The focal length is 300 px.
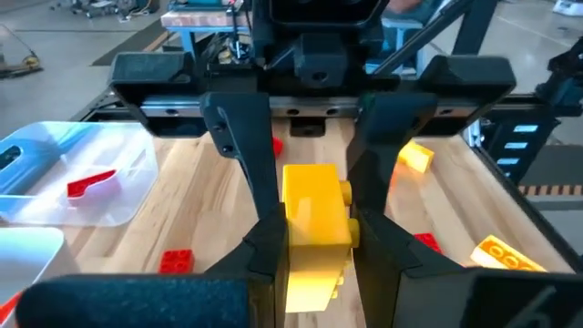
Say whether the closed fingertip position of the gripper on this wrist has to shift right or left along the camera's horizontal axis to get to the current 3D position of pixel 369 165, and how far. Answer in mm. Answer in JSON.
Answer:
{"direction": "right", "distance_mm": 24}

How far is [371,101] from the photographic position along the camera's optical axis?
12.8 centimetres

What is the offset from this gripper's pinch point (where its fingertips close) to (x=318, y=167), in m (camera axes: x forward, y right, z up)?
(0.000, -0.001, 0.019)

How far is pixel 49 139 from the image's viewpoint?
1.586ft

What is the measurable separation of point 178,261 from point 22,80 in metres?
3.919

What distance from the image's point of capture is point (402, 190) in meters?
0.441

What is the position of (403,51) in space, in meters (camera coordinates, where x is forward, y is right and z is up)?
(0.531, 0.198, 0.209)

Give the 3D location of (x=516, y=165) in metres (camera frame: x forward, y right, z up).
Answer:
(0.686, 0.523, 0.004)

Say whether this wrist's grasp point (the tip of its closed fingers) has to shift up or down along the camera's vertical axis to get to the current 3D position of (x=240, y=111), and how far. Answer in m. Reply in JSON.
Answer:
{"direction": "up", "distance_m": 0.043}

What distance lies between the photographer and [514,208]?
411 millimetres

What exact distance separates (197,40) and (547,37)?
3.577m

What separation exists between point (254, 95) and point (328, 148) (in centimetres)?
40.5

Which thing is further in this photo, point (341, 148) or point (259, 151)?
point (341, 148)

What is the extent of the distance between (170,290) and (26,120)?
10.505 ft

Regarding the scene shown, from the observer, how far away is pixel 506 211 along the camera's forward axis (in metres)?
0.406

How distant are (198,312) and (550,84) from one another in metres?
0.805

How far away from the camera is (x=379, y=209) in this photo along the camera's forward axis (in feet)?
0.442

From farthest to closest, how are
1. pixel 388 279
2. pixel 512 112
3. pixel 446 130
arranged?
pixel 512 112 → pixel 446 130 → pixel 388 279

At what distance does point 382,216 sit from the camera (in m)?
0.093

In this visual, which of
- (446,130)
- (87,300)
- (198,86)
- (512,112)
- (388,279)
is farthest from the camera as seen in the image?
(512,112)

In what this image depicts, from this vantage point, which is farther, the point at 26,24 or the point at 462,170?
the point at 26,24

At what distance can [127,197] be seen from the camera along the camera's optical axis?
1.267ft

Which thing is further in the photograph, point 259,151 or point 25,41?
point 25,41

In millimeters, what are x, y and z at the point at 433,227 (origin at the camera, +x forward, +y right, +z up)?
(385, 183, -79)

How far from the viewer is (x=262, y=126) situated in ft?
0.438

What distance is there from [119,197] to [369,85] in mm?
354

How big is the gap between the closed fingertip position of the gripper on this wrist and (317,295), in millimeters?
31
